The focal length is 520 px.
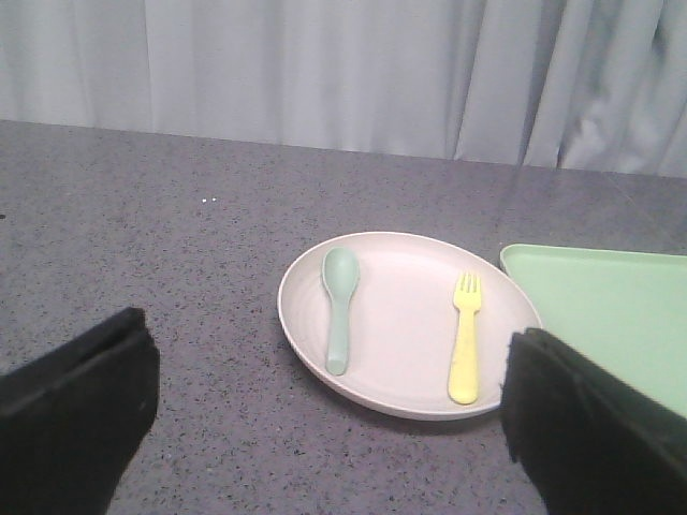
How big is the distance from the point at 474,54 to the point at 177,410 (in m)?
0.590

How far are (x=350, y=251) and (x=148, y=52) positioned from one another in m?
0.411

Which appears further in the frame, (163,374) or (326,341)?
(326,341)

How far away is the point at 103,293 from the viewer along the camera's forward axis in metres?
0.465

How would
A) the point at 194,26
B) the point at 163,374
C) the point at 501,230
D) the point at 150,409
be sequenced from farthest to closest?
the point at 194,26
the point at 501,230
the point at 163,374
the point at 150,409

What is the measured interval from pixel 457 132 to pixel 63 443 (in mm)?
760

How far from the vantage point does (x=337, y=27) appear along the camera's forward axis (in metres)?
0.696

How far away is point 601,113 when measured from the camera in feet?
2.542

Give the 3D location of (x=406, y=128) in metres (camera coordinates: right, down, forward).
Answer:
(0.091, -0.156, 0.776)

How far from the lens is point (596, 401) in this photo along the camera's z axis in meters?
0.077

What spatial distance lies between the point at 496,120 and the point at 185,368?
0.570m

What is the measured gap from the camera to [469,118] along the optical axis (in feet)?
2.515

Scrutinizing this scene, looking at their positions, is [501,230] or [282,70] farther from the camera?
[282,70]

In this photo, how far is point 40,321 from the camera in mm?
429

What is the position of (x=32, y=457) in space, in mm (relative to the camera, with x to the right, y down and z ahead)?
(-41, 29, 69)

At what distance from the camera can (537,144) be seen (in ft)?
2.608

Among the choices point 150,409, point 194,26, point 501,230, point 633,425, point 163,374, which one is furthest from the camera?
point 194,26

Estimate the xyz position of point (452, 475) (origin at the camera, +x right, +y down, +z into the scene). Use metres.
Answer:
(0.071, 0.160, 0.351)

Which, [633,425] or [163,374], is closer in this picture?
[633,425]

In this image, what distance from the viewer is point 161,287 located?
1.574 feet

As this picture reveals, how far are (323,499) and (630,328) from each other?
33.4 centimetres

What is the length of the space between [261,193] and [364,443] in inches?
14.15

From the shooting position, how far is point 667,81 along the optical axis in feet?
2.481
